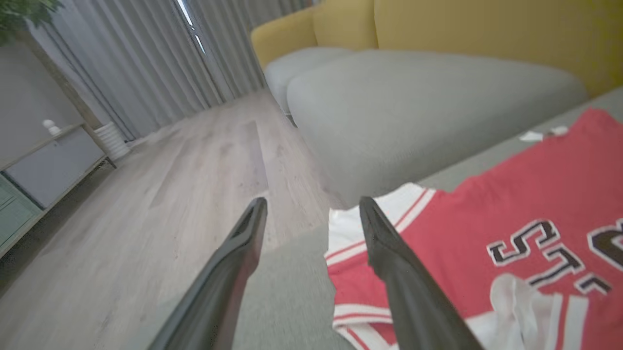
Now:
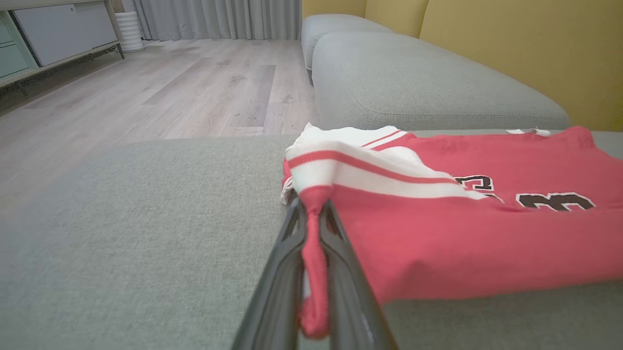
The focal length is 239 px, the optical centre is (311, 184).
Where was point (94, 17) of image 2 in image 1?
[78, 143]
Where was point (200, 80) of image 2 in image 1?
[193, 163]
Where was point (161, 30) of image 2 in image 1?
[141, 128]
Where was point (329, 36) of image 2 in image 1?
[296, 80]
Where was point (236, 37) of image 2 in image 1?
[209, 106]
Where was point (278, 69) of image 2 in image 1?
[259, 123]
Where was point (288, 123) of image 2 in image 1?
[290, 176]
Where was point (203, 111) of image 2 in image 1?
[207, 194]
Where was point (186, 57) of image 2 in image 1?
[171, 144]
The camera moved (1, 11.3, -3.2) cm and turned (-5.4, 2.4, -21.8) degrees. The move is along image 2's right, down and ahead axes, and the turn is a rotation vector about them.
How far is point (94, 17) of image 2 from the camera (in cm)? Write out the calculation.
Same point in image 1: (78, 143)
Lens distortion: too large to triangulate
Estimated depth ≈ 179.2 cm
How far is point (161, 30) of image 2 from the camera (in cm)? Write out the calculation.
Same point in image 1: (141, 128)
Lens distortion: small
With the camera's turn undone = (141, 128) rotated by (5.4, -2.4, 21.8) degrees = (158, 36)
Parallax in y = 36 - 30 = 6 px, too small to triangulate
Estimated depth ≈ 291.4 cm
